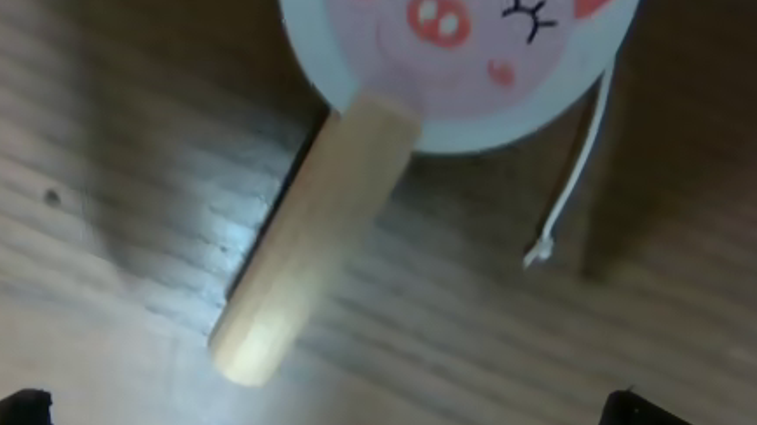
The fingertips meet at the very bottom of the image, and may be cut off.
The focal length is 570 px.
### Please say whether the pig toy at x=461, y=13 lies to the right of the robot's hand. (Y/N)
Y

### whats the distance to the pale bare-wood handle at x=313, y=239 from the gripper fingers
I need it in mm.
31 mm

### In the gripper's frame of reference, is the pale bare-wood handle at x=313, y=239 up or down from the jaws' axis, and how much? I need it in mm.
up by 29 mm

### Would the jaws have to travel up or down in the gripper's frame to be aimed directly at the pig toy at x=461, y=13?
up

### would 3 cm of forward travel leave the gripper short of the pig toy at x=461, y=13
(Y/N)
N

